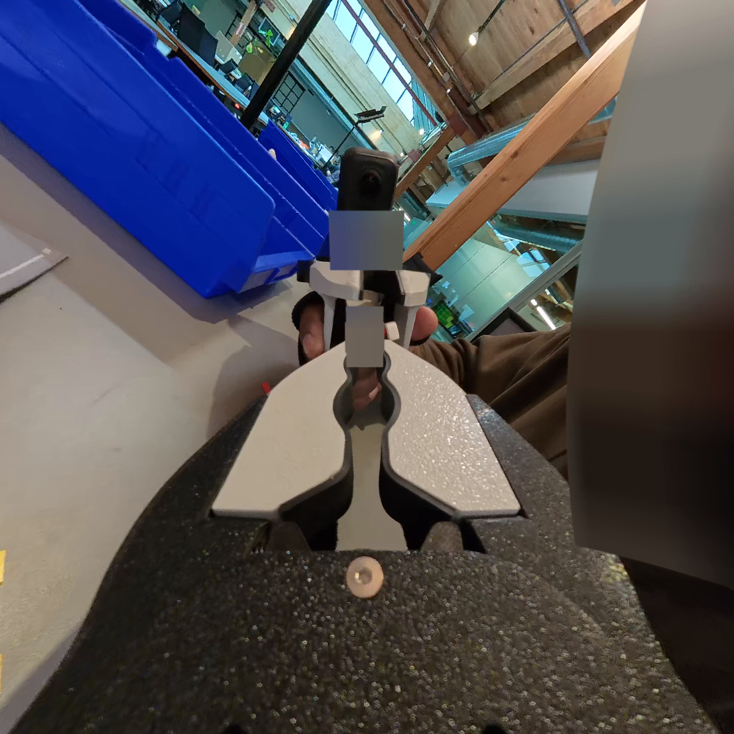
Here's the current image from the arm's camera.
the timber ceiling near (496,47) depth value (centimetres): 372.2
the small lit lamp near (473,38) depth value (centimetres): 371.6
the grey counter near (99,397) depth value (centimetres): 14.7
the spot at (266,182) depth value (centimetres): 39.1
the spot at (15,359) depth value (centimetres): 13.2
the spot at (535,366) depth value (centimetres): 37.4
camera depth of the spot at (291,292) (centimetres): 42.1
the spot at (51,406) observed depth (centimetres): 13.0
